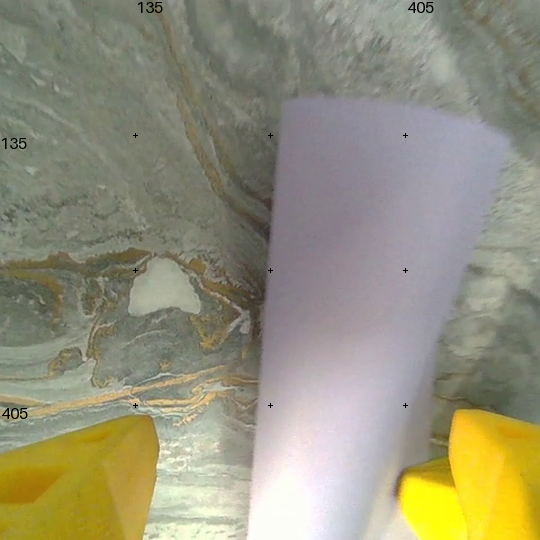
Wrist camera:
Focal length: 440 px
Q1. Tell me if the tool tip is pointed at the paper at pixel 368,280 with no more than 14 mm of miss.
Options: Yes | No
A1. No

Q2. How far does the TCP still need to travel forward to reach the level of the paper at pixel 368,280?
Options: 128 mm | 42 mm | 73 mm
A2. 73 mm

